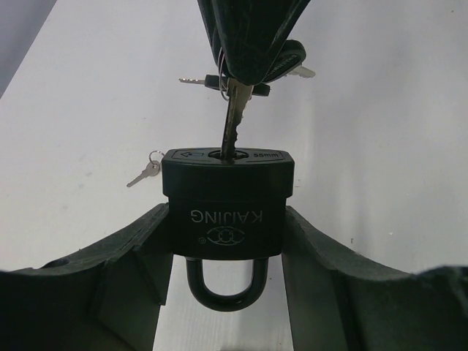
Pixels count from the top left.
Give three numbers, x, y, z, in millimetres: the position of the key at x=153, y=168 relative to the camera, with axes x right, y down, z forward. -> -90, -11, 308
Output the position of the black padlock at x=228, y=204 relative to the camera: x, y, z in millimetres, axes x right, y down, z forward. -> -4, 11, 119
